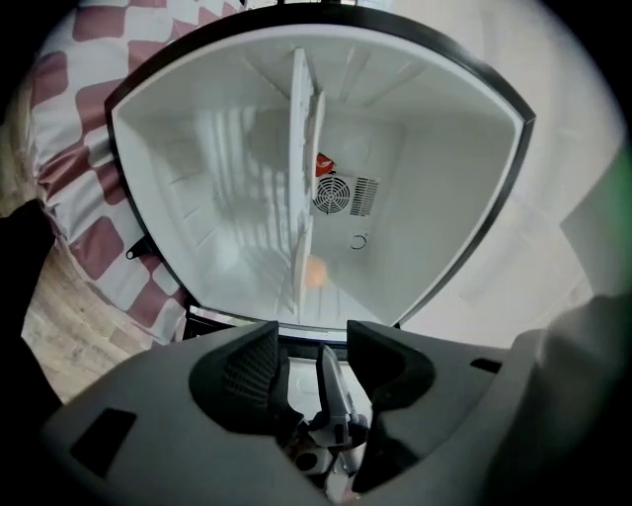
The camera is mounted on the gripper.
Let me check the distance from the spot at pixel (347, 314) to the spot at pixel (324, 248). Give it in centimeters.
18.4 cm

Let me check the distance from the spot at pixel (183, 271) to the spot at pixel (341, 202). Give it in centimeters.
33.7 cm

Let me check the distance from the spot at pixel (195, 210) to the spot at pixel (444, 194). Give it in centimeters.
39.3 cm

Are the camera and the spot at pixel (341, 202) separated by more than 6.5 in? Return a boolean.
true

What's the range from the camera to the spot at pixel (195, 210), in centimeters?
22.5 cm

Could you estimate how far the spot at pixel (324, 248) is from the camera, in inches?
15.9 in

